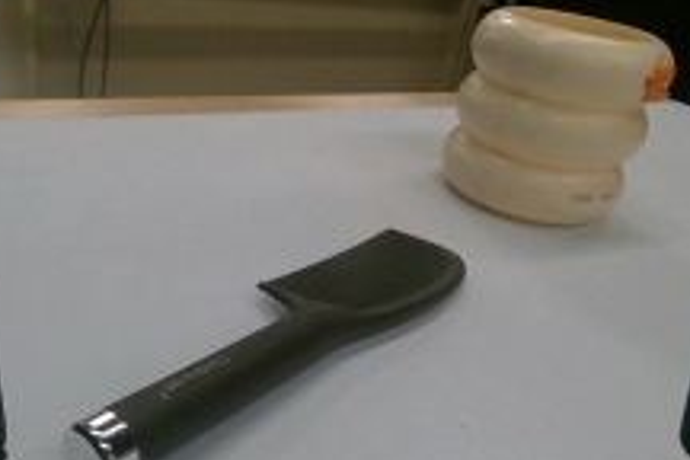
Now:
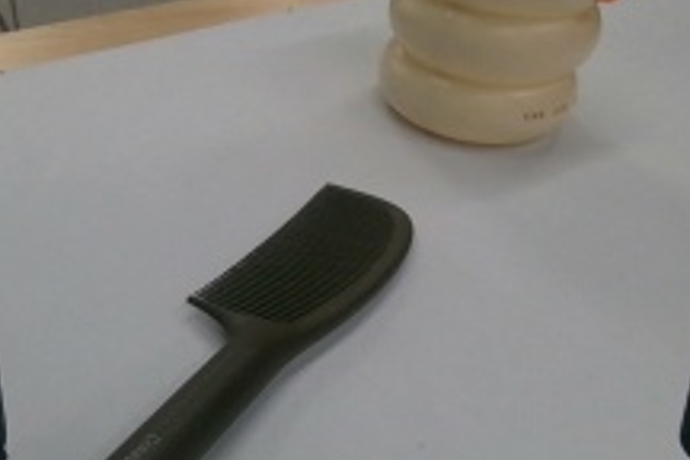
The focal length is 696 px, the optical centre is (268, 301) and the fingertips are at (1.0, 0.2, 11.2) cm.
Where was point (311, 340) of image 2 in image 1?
[367, 332]
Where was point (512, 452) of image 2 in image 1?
[547, 443]
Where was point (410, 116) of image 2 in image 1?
[469, 192]
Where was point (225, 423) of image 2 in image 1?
[285, 370]
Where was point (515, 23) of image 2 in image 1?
[571, 112]
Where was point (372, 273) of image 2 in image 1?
[426, 290]
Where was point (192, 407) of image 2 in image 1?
[259, 347]
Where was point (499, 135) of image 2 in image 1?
[551, 214]
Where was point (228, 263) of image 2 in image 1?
[293, 269]
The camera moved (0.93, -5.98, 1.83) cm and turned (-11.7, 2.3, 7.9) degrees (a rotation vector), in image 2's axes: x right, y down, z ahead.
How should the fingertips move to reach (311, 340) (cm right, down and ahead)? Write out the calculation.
Match in image 1: (367, 332)
Lens distortion: small
With the camera's turn undone = (367, 332) rotated by (11.7, -2.3, -7.9) degrees = (333, 177)
Parallax in y = 177 − 340 = -163 px
Pixels from centre = 177 − 301 = -124 px
Depth = (focal length × move down − pixels from centre × move ahead) ÷ parallax = (696 × (-5.98) − (-124) × 1.83) ÷ (-163) = (-4162.08 − (-226.92)) ÷ (-163) = -3935.16 ÷ (-163) = 24.1 cm
Right of the camera = (x − centre x) × depth ÷ focal length = (311 − 268) × 24.1 ÷ 696 = 1.5 cm
Down from the camera = (y − centre y) × depth ÷ focal length = (340 − 301) × 24.1 ÷ 696 = 1.4 cm
From the fingertips = (right, down, depth) − fingertips = (1.5, 1.4, 24.1) − (1.0, 0.2, 11.2) = (0.5, 1.2, 12.9) cm
Between the fingers? no
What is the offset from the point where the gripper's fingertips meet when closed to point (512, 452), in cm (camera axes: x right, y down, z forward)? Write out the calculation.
Match in image 1: (547, 443)
Lens distortion: small
With the camera's turn undone = (547, 443) rotated by (11.7, -2.3, -7.9) degrees = (518, 262)
Parallax in y = 262 − 452 = -190 px
Pixels from centre = 262 − 301 = -39 px
Depth = (focal length × move down − pixels from centre × move ahead) ÷ parallax = (696 × (-5.98) − (-39) × 1.83) ÷ (-190) = (-4162.08 − (-71.37)) ÷ (-190) = -4090.71 ÷ (-190) = 21.5 cm
Right of the camera = (x − centre x) × depth ÷ focal length = (512 − 268) × 21.5 ÷ 696 = 7.5 cm
Down from the camera = (y − centre y) × depth ÷ focal length = (452 − 301) × 21.5 ÷ 696 = 4.7 cm
From the fingertips = (right, down, depth) − fingertips = (7.5, 4.7, 21.5) − (1.0, 0.2, 11.2) = (6.5, 4.5, 10.3) cm
Between the fingers? no
